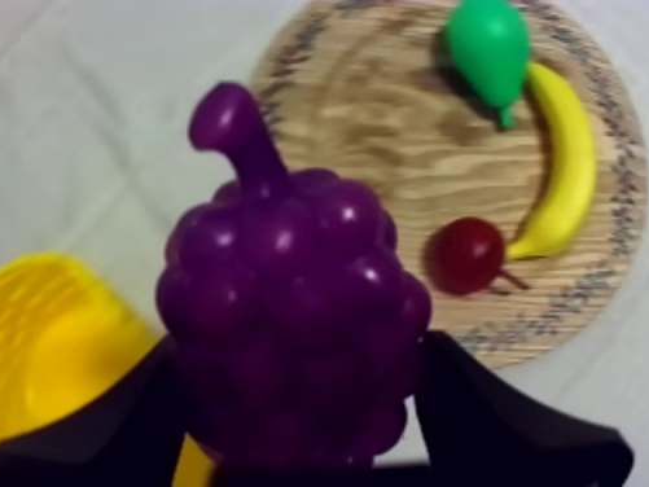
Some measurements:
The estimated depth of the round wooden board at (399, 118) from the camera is 37.4 centimeters.
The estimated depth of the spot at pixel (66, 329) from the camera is 36.5 centimeters.
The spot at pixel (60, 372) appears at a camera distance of 36.1 centimeters.
